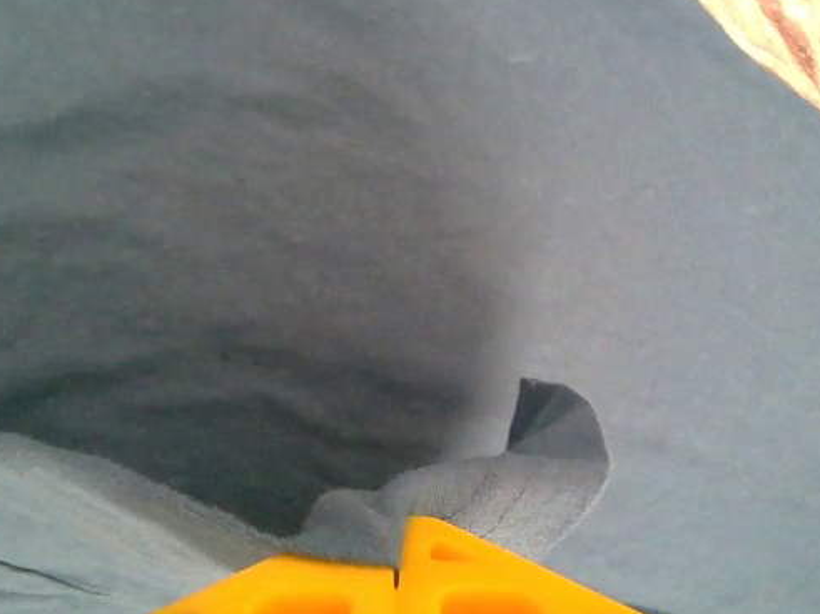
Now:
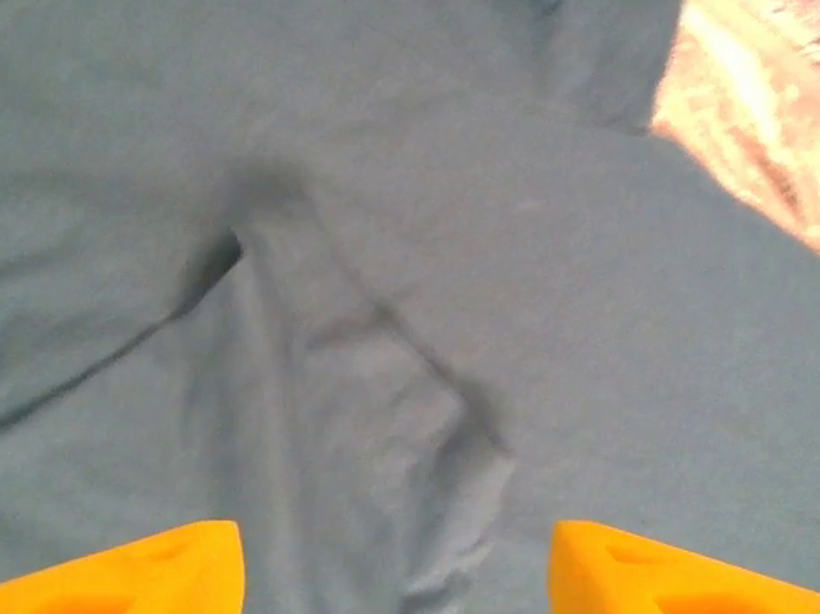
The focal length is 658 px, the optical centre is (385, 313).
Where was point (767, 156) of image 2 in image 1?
[782, 11]
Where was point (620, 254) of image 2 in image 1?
[623, 114]
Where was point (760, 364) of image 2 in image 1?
[771, 240]
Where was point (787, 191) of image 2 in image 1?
[803, 51]
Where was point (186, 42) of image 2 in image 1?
out of view
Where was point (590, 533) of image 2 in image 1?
on the gripper
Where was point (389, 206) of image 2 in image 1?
[371, 50]
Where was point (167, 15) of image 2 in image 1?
out of view
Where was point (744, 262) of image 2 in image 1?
[755, 129]
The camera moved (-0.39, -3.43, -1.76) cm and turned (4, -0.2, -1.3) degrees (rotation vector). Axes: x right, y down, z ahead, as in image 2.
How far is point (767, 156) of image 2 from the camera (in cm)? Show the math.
In image 1: (782, 11)
Lens distortion: small
Corrected for the turn = (782, 11) rotated by (-4, 0.2, 1.3) degrees = (780, 73)
Disparity in y = 73 - 156 = -83 px
Pixels from centre = 73 - 313 = -240 px
Depth = (focal length * move down - pixels from centre * move ahead) / disparity = (658 * (-3.43) - (-240) * (-1.76)) / (-83) = (-2256.94 - 422.4) / (-83) = -2679.34 / (-83) = 32.3 cm
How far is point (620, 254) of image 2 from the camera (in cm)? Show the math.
In image 1: (623, 114)
Lens distortion: small
Corrected for the turn = (623, 114) rotated by (-4, 0.2, 1.3) degrees = (625, 168)
Disparity in y = 168 - 254 = -86 px
Pixels from centre = 168 - 313 = -145 px
Depth = (focal length * move down - pixels from centre * move ahead) / disparity = (658 * (-3.43) - (-145) * (-1.76)) / (-86) = (-2256.94 - 255.2) / (-86) = -2512.14 / (-86) = 29.2 cm
